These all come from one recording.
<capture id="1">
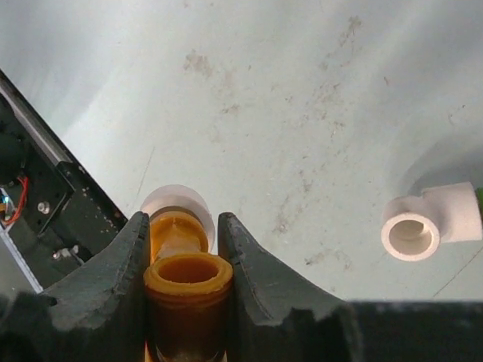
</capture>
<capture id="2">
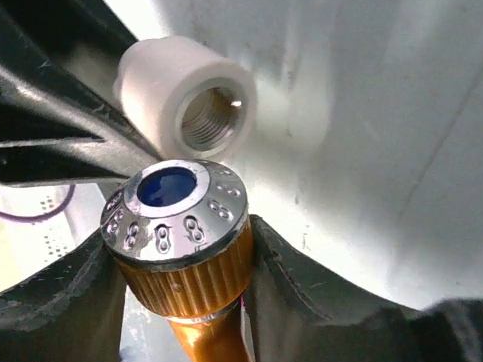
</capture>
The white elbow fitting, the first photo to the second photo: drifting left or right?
left

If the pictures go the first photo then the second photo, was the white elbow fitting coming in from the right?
yes

